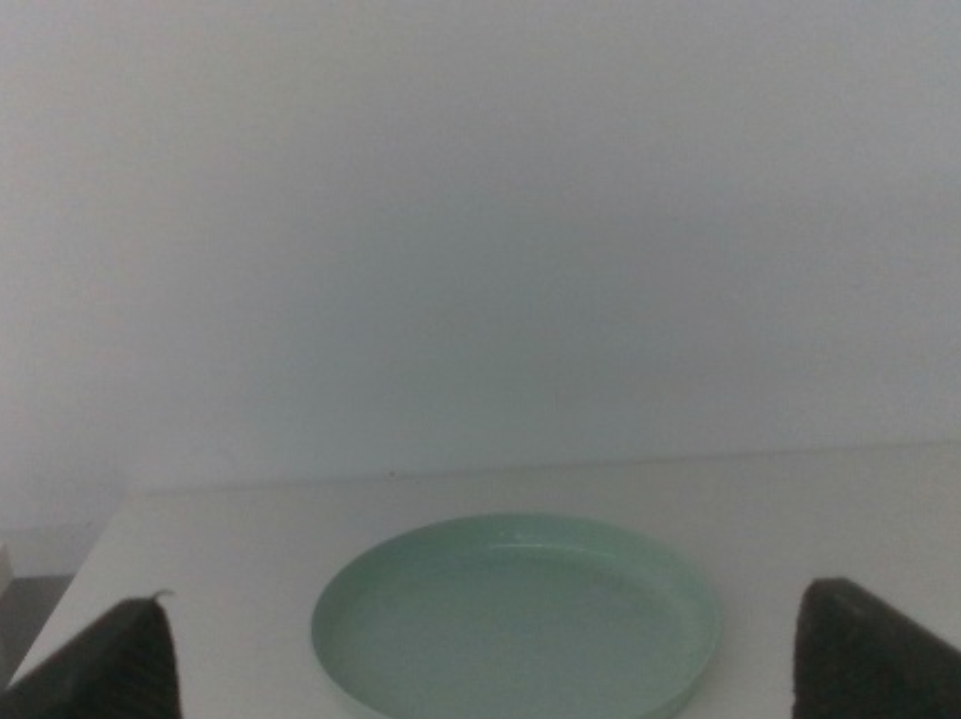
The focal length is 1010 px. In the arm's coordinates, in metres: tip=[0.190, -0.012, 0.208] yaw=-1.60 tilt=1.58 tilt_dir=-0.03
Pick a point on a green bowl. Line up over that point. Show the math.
Green bowl: at (518, 635)
Going straight down, the gripper lands: below the picture
Gap right in the picture ≈ 0.017 m
Gap up in the picture ≈ 0.300 m
Picture right, in the arm's axes = (cos(yaw), sin(yaw)) = (cos(-1.60), sin(-1.60)) = (-0.029, -1.000)
Picture up, in the arm's axes = (-sin(yaw), cos(yaw)) = (1.000, -0.029)
Move = gap right × picture right + gap up × picture up = 0.017 × (-0.029, -1.000) + 0.300 × (1.000, -0.029) = (0.300, -0.026) m
New position = tip + move = (0.190, -0.012) + (0.300, -0.026) = (0.490, -0.038) m
Distance to move = √(0.300² + (-0.026)²) = 0.301 m
Already lined up (within 0.02 m)? 0.301 ≥ 0.02, so no
